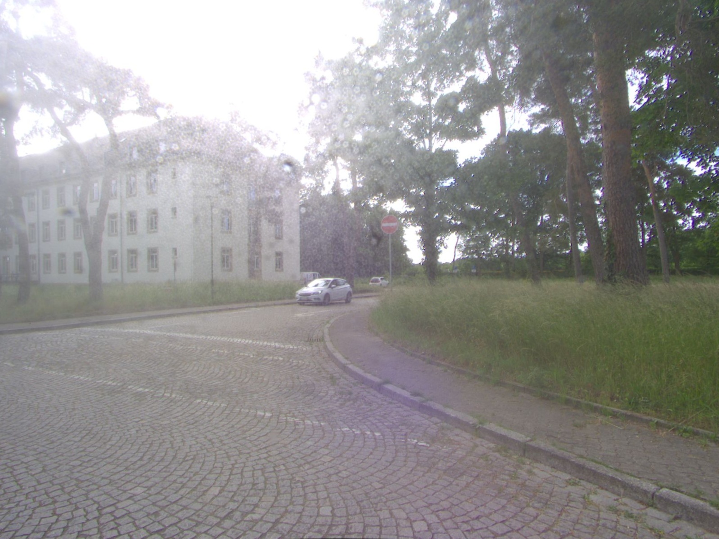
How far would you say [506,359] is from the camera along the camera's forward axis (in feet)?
21.7

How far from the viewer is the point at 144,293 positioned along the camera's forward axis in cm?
2002

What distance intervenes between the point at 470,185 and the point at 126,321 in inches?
535

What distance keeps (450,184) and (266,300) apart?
1371 centimetres

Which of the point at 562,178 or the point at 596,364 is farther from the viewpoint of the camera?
the point at 562,178

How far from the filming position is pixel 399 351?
8.82m

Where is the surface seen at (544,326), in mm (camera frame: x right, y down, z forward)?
(2640, 782, 6426)

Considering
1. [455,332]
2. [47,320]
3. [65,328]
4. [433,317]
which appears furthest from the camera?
[47,320]

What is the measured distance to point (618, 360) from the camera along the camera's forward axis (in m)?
5.39

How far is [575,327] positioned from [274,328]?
9.18 m

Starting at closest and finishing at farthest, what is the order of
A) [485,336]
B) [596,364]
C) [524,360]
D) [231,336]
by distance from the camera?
[596,364] → [524,360] → [485,336] → [231,336]

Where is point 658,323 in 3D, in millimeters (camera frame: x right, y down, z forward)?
(3817, 671, 5822)

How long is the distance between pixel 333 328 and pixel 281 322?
2.89 m

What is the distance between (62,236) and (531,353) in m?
54.5

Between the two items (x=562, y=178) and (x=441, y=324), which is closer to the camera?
(x=441, y=324)

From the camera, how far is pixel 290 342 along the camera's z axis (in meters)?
10.7

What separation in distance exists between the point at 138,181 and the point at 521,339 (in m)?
43.2

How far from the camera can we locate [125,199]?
139 feet

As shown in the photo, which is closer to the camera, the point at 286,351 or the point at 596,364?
the point at 596,364

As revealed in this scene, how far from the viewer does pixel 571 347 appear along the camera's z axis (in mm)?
6033

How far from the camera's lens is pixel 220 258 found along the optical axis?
135 ft

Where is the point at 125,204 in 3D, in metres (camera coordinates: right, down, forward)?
(-23.05, -6.19, 42.41)

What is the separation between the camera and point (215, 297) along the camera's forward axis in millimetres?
23035
